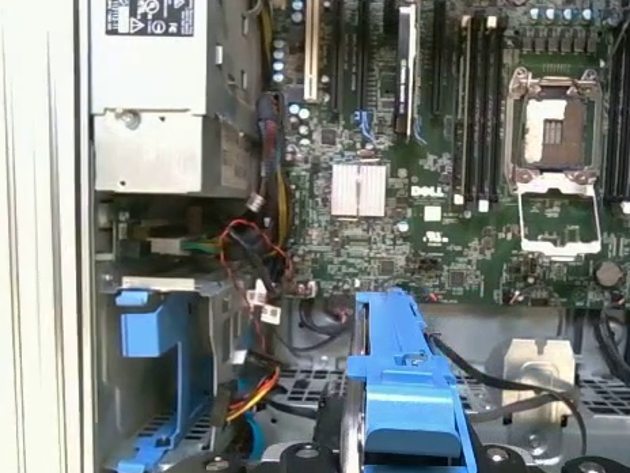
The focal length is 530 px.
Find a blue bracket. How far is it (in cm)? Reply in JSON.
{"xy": [418, 458], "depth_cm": 9.8}
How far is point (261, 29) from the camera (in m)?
0.42
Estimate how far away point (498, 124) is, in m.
0.43
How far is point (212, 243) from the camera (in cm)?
39.1
